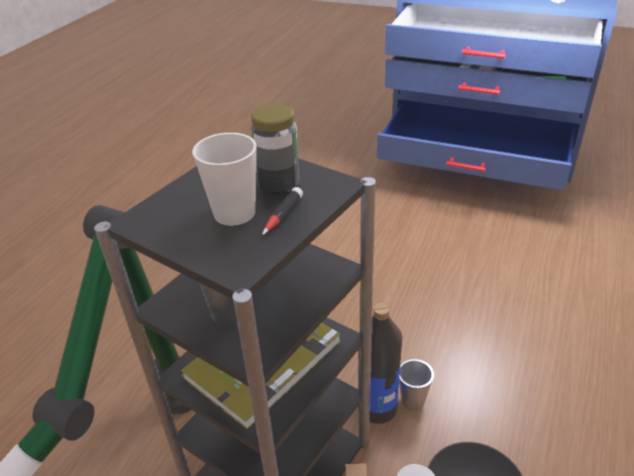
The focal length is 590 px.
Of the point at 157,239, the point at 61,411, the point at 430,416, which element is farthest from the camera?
the point at 430,416

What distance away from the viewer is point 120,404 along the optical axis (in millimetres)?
1363

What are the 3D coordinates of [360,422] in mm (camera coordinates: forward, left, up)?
(1199, -87, -374)

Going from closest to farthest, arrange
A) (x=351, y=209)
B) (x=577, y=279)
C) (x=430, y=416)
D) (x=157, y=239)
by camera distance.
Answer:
(x=157, y=239) → (x=430, y=416) → (x=577, y=279) → (x=351, y=209)

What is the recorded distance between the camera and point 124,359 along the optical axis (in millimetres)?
1467

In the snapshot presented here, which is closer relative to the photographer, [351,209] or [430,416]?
[430,416]

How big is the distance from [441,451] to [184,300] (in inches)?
24.84

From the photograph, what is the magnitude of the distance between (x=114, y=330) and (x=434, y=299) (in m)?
0.85

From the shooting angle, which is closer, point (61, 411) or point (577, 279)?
point (61, 411)

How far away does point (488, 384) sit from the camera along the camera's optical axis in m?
1.37

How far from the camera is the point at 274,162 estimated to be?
2.599 feet

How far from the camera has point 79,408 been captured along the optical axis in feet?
2.95

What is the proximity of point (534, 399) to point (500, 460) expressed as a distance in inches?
8.14

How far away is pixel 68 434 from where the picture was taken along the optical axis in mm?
892

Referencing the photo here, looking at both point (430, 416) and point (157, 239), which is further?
point (430, 416)

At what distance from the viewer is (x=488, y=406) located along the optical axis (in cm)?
132.0

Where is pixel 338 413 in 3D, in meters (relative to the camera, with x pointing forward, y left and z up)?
(1.114, -0.040, -0.328)

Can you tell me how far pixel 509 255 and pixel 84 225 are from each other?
1.19 meters

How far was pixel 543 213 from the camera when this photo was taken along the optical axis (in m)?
1.86

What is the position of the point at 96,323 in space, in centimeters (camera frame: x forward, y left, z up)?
(94.9, 35.2, -13.7)

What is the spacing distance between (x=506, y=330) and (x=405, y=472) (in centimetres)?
57.8

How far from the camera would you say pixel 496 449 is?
118.9 centimetres

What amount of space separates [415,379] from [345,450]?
0.23m
